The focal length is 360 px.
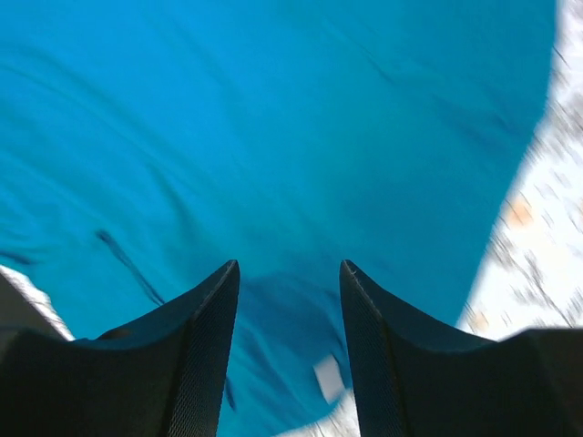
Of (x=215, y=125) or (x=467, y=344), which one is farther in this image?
(x=215, y=125)

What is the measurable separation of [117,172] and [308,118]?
14.8 cm

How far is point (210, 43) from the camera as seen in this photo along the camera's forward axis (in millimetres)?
223

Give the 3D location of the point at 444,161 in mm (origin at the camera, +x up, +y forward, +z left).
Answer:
(34, 200, -86)

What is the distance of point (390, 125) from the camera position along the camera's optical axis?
0.20m

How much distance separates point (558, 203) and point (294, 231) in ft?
0.48

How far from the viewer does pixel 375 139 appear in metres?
0.21

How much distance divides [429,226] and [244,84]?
0.464 feet

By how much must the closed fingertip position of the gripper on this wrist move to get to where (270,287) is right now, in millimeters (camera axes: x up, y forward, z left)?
(-24, 90, 13)

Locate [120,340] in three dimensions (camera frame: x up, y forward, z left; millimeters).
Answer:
(-23, 69, 33)

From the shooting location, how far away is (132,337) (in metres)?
0.07

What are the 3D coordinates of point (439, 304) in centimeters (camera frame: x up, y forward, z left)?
(-4.9, 21.4, -8.9)

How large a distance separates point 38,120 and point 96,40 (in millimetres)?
81

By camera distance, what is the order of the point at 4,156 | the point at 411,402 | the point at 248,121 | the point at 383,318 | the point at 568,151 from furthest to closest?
the point at 4,156 > the point at 248,121 > the point at 568,151 > the point at 383,318 > the point at 411,402

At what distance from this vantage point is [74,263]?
0.939 ft

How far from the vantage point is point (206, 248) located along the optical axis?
0.25m

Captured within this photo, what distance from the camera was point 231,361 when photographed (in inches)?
10.14

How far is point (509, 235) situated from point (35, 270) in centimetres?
35.5

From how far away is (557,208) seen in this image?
18.9 cm

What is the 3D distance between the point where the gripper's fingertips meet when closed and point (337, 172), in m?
0.09

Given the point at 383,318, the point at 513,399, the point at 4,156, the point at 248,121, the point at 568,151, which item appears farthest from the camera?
the point at 4,156

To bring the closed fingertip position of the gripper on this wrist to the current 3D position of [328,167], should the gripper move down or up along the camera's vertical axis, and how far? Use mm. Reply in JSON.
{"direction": "up", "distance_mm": 53}

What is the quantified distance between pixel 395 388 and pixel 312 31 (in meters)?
0.20

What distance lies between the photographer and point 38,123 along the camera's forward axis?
10.81 inches

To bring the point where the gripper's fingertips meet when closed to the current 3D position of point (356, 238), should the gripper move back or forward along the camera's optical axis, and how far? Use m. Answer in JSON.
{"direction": "forward", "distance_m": 0.070}

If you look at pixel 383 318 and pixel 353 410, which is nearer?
pixel 383 318

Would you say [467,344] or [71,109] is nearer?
[467,344]
